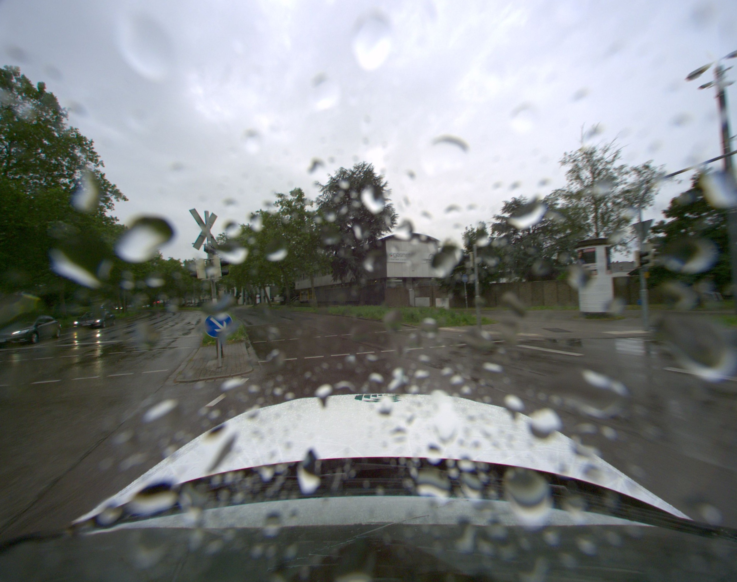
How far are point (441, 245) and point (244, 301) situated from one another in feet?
122

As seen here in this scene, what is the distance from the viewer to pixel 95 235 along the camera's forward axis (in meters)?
22.4

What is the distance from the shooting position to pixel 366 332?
38.1 ft

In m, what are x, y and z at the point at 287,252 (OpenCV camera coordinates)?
(-8.95, -3.77, 28.56)

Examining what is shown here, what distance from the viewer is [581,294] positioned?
15204mm

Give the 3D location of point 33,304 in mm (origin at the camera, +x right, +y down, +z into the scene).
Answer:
(-65962, 2944, 53528)

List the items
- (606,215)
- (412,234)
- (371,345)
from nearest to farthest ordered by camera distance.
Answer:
1. (371,345)
2. (606,215)
3. (412,234)

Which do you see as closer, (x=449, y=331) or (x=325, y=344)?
(x=325, y=344)

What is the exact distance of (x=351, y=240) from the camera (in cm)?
3375

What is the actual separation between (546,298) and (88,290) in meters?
60.1

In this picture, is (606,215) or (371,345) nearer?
(371,345)

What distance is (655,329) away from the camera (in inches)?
383

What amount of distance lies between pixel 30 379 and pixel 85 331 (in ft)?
71.8

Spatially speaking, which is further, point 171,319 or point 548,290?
point 548,290

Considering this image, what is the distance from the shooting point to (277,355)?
678cm

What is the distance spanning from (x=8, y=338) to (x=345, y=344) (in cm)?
1705

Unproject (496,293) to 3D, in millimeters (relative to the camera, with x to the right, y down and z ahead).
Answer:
(12083, 448, 27109)

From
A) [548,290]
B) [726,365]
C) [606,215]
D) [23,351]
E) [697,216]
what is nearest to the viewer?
[726,365]

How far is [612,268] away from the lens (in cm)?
1449

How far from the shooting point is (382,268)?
3603 cm

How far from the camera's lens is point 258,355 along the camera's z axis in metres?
6.56

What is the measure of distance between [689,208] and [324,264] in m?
26.7

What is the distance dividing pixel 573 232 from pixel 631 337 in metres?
16.8
